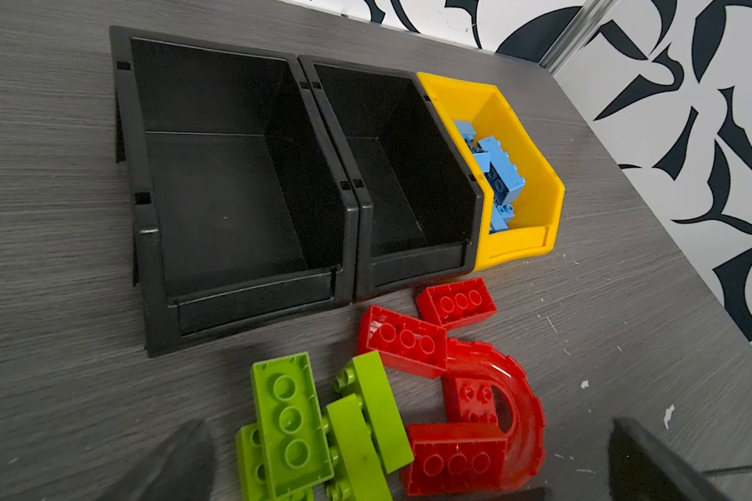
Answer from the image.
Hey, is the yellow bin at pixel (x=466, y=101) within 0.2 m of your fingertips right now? no
